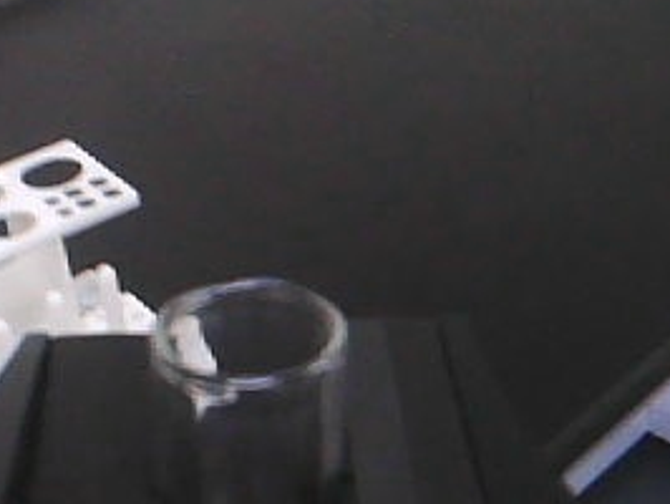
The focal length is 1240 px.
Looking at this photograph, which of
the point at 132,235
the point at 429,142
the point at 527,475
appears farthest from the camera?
the point at 429,142

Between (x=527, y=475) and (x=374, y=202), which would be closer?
(x=527, y=475)

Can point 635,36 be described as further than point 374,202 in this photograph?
Yes

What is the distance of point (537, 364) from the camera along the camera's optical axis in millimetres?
608

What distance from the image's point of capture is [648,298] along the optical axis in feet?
2.107

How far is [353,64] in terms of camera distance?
867 millimetres

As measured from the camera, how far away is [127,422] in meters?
0.114

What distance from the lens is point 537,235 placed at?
690 millimetres

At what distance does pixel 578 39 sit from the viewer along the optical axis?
2.850ft

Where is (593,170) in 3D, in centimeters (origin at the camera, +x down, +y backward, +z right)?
(-4.9, -73.7, 15.0)

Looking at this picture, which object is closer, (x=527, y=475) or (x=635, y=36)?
(x=527, y=475)

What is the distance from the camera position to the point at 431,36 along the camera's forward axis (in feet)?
2.921

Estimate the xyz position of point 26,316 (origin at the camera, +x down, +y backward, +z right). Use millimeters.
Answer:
(30, -577, -143)

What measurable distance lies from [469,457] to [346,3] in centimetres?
86.4

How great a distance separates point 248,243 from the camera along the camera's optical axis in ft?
2.309

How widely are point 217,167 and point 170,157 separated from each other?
3.5cm

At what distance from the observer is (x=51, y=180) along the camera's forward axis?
2.090 ft

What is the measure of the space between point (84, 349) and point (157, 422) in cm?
1.9

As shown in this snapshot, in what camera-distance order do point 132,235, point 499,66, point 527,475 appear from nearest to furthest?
point 527,475 < point 132,235 < point 499,66

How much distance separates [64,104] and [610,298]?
0.408 m

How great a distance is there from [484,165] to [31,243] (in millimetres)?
302

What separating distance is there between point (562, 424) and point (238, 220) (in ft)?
0.769

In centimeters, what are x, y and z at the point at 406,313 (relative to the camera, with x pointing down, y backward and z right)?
(3.1, -64.3, 3.6)
